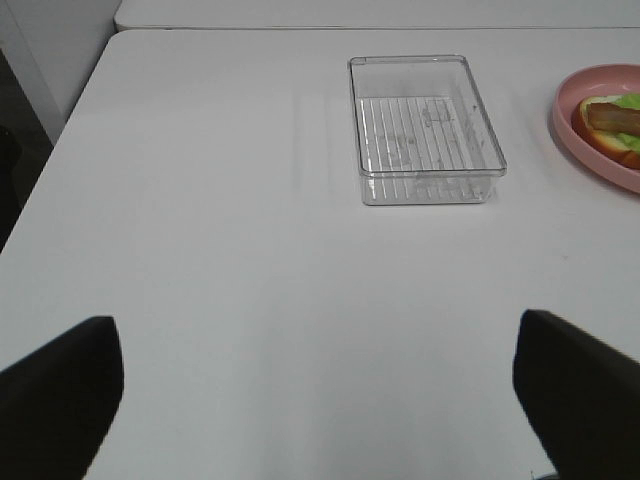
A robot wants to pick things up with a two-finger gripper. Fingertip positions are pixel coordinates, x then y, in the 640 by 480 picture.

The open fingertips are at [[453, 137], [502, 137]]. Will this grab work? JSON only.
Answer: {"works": true}

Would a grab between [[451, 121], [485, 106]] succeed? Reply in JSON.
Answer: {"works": true}

